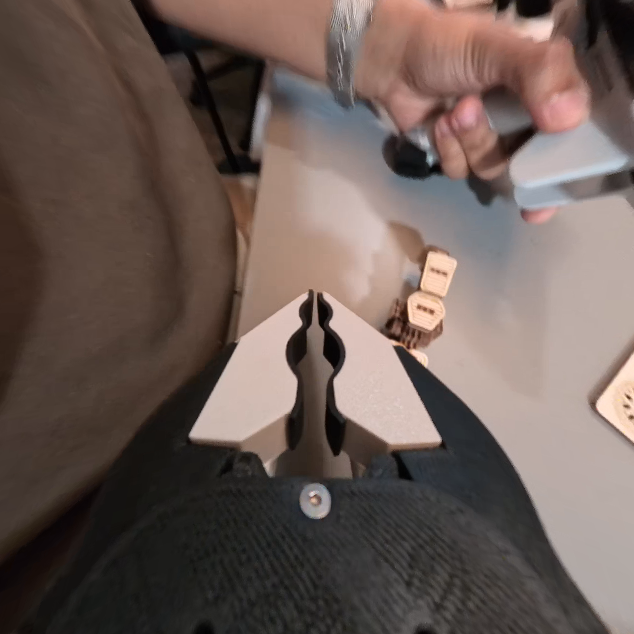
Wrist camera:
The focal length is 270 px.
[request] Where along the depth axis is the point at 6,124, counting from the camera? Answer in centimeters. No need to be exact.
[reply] Approximately 11 cm.
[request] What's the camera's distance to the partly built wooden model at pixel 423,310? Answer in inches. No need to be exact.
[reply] Its depth is about 5 in.
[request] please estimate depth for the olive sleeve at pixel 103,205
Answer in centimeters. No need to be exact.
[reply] About 14 cm.
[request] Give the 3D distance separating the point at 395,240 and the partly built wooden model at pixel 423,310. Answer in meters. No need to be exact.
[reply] Approximately 0.08 m.
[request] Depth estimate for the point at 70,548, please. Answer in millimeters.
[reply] Around 145 mm.
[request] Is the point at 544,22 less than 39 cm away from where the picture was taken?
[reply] yes
